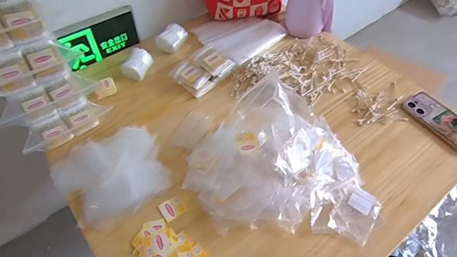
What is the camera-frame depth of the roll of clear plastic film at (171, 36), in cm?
84.1
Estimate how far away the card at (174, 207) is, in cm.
57.8
